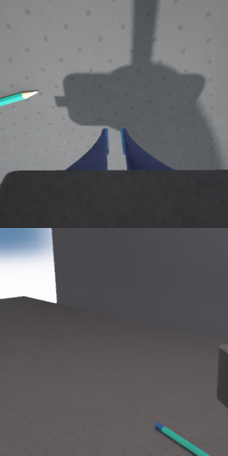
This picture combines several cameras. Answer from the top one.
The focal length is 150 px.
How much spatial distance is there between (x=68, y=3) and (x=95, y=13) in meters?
0.020

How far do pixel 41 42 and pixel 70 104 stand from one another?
65 mm

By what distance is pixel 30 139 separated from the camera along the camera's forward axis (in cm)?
19.3

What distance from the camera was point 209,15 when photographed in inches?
4.47

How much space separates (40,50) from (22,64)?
0.91 inches

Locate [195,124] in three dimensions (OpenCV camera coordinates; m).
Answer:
(0.099, 0.013, 0.190)

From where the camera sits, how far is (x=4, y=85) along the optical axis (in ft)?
0.457

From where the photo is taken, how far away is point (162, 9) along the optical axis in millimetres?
109

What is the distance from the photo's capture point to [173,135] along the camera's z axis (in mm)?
202

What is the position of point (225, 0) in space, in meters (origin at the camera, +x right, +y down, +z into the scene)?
(0.077, -0.079, 0.109)

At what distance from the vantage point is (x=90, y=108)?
164 mm

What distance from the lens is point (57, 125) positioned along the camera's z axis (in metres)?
0.179

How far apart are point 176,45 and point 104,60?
0.061 metres

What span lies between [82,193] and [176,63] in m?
0.129

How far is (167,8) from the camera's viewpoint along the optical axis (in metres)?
0.109

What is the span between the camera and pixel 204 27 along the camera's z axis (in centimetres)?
11.9

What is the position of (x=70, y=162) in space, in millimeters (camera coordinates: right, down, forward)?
(-71, 79, 235)
